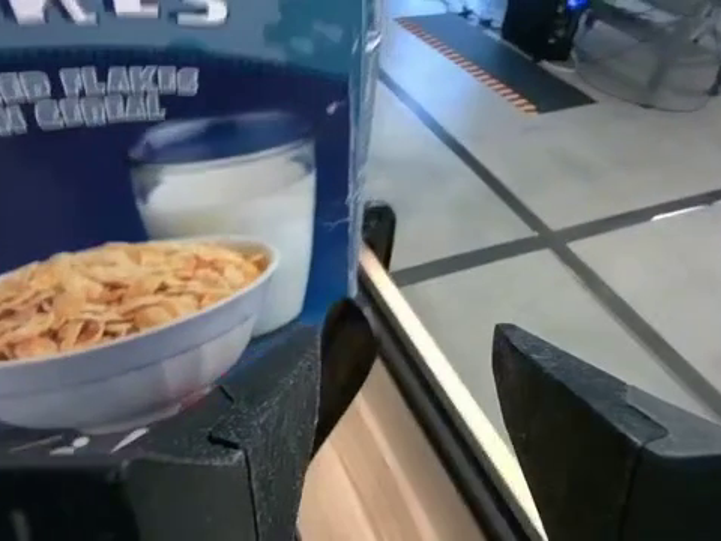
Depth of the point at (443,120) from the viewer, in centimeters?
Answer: approximately 234.4 cm
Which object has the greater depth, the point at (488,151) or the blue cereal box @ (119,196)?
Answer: the point at (488,151)
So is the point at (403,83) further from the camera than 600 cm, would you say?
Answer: no
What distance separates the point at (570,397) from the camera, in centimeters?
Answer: approximately 7.3 cm
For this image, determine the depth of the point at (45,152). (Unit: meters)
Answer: approximately 0.144 m
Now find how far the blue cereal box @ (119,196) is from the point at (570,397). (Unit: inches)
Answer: approximately 5.8 in
